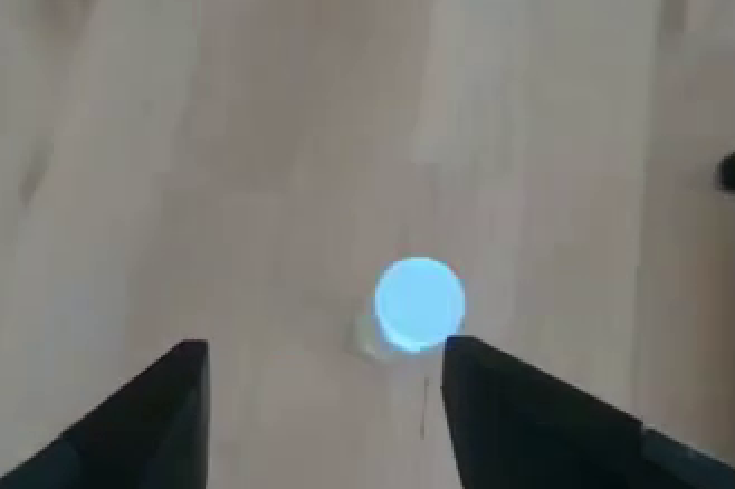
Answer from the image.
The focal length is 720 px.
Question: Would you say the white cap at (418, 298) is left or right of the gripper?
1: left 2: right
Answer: 2: right

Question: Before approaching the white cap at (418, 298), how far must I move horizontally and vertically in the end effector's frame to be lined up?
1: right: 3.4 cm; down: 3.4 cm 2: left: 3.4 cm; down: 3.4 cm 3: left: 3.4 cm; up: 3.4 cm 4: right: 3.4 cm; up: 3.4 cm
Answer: 1: right: 3.4 cm; down: 3.4 cm

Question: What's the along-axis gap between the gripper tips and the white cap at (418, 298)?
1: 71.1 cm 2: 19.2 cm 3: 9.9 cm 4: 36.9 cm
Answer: 3: 9.9 cm

